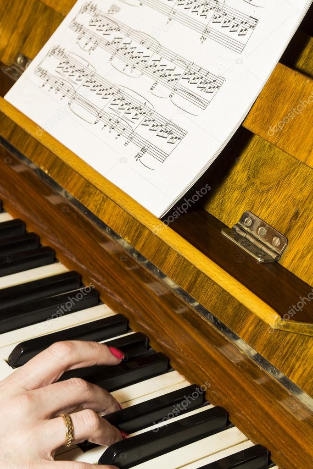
Q: how big is the gold ring lengthwise
A: Approx. 19 mm.
Q: Whats the length of the brass hinge at pixel (x=256, y=238)
A: Approx. 41 mm.
